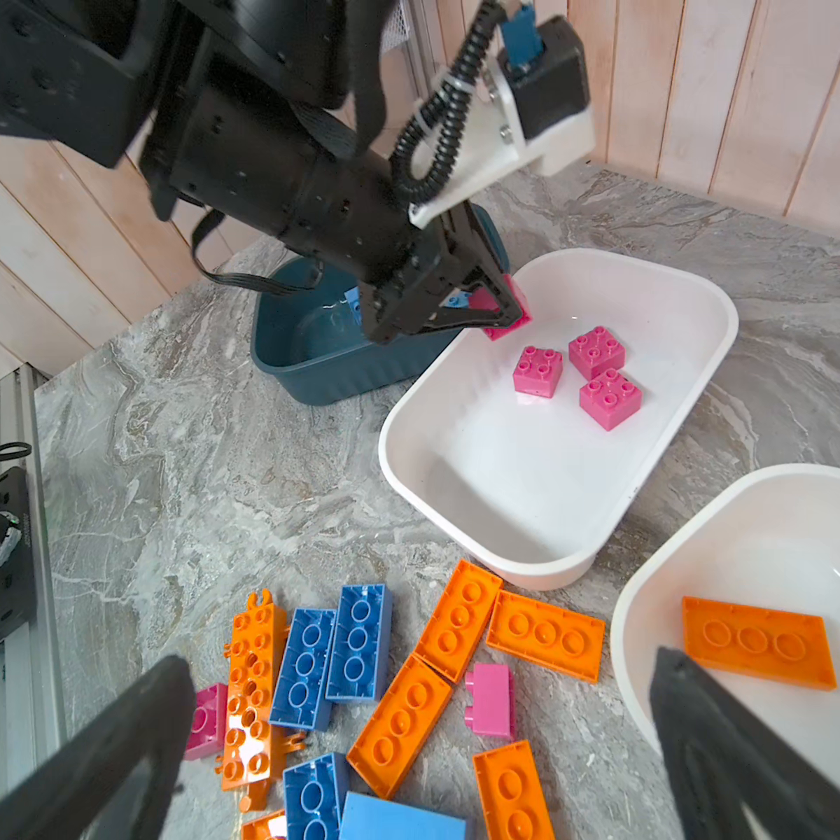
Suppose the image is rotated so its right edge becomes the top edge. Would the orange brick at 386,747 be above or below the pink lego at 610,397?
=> below
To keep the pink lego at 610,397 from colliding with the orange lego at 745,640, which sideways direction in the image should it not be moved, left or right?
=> right
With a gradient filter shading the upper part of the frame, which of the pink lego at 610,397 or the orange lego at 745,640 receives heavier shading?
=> the pink lego
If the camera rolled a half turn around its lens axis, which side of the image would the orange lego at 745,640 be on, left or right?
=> left
